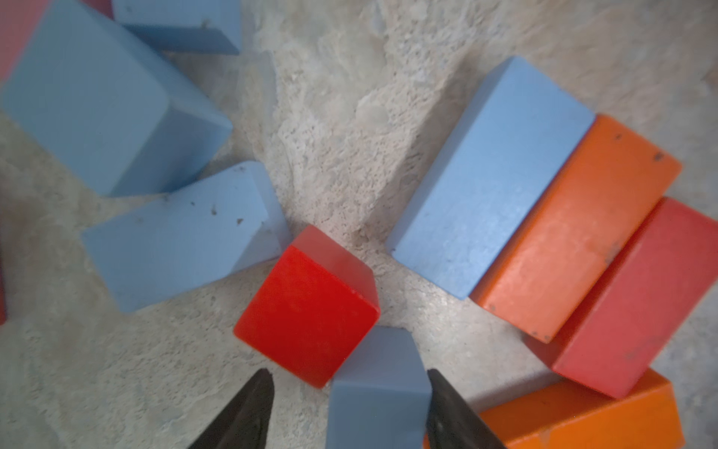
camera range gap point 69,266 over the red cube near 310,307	1.1 inches
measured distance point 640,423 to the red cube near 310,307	4.8 inches
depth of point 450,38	3.0 inches
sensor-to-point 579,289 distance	3.0 inches
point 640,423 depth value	3.4 inches
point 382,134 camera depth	3.2 inches
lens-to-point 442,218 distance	2.9 inches
